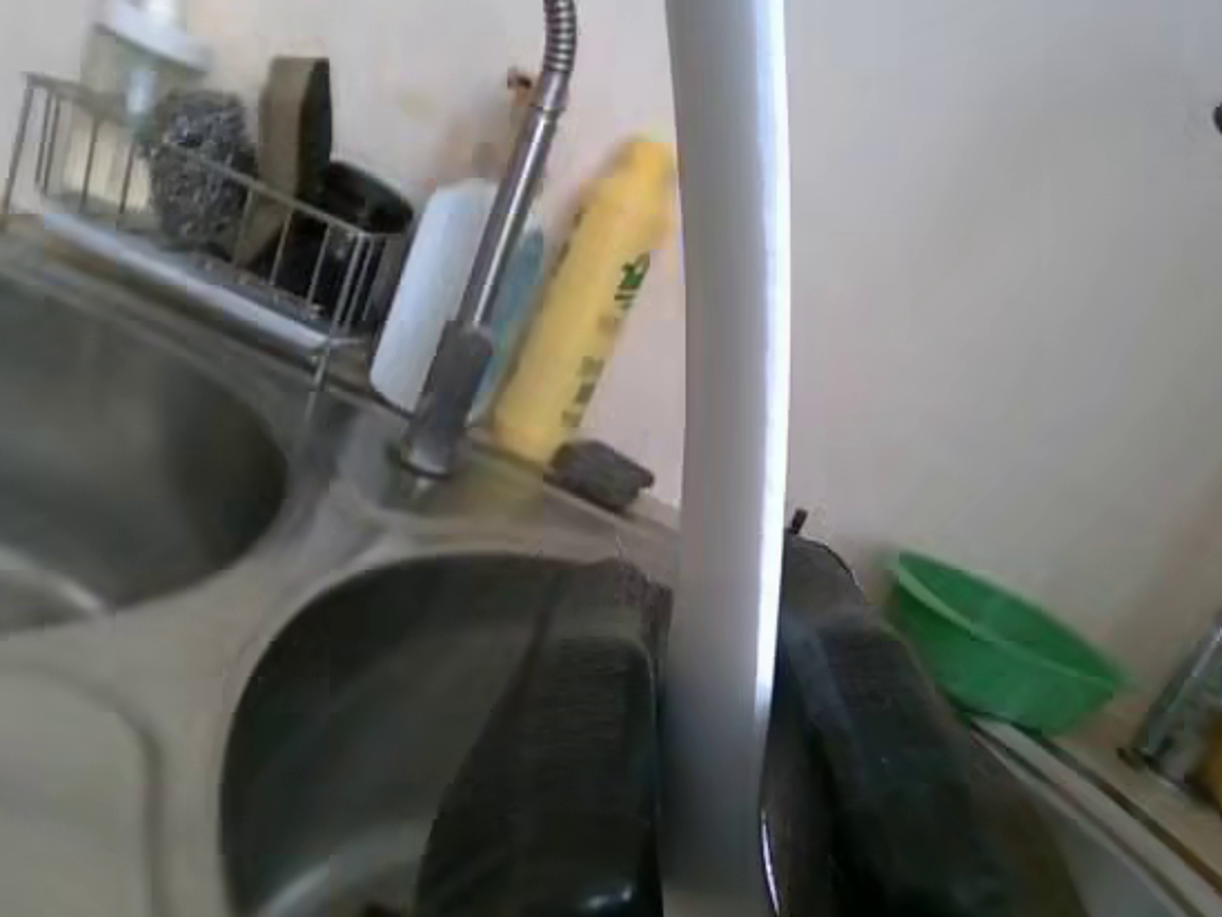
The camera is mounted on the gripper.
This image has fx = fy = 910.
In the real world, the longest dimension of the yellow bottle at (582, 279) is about 189 mm.
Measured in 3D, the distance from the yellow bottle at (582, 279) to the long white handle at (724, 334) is 439 mm.
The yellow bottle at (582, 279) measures 45 mm across.
